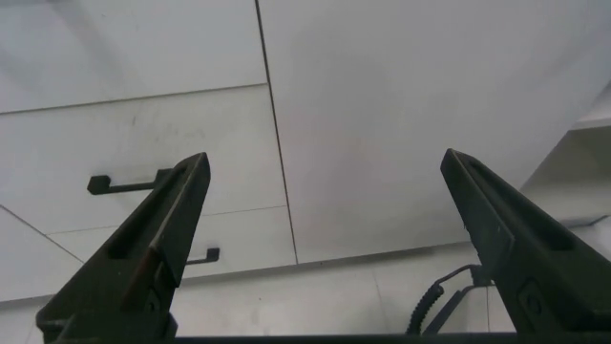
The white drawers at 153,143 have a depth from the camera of 13.7 inches.
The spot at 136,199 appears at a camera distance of 16.5 inches.
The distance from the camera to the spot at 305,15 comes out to 10.2 inches.
